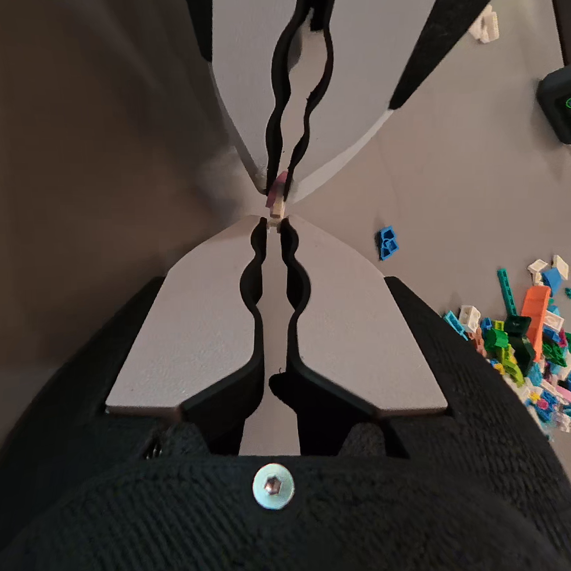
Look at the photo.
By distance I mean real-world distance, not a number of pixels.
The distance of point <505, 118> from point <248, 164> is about 12.2 inches.
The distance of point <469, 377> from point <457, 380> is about 0.1 inches.
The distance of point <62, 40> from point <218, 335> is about 5.3 inches.
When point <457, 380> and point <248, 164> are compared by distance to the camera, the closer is point <457, 380>.
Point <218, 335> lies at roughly 3.1 inches from the camera.
